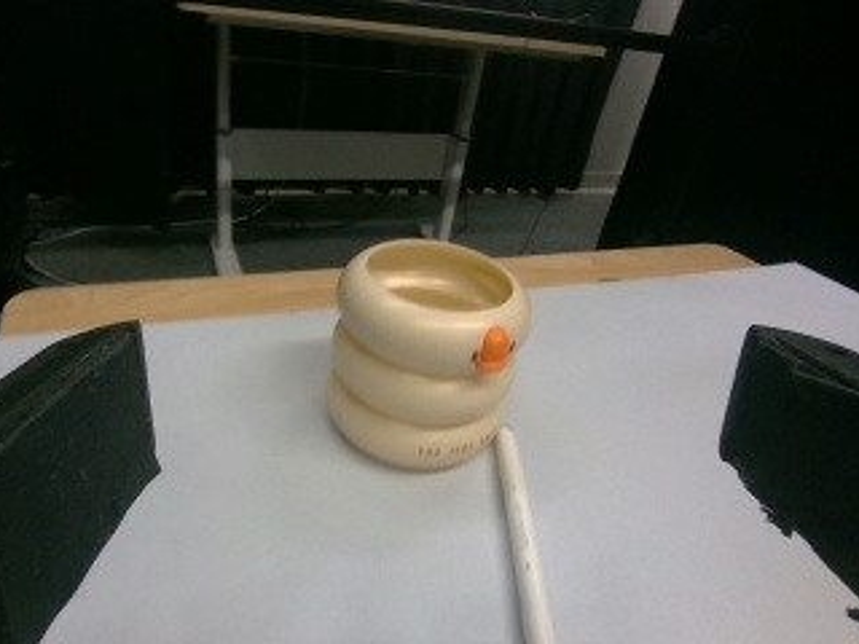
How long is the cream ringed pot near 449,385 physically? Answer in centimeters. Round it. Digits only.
13
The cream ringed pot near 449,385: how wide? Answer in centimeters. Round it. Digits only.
9
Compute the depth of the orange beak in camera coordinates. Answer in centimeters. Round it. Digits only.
28
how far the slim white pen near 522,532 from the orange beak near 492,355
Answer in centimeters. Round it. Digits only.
9
